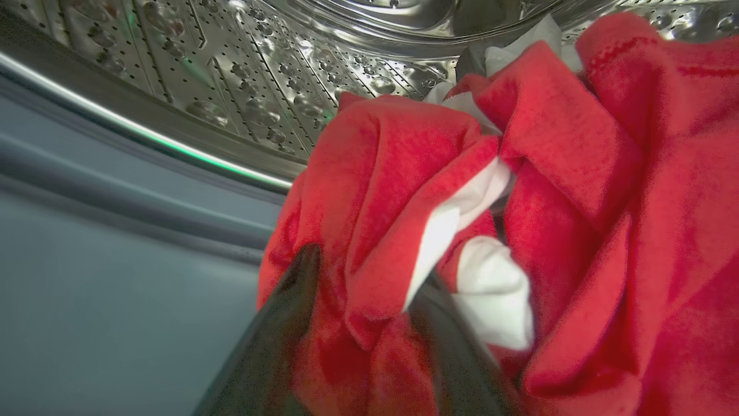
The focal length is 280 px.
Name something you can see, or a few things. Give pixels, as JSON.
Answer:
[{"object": "red clothes", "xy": [577, 174]}, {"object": "grey gasket", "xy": [115, 191]}]

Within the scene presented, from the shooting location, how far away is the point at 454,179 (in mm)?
75

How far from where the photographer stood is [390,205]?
0.271 ft

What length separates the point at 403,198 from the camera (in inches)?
3.23

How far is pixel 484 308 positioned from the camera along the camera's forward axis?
0.238 feet

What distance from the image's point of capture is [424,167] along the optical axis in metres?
0.083
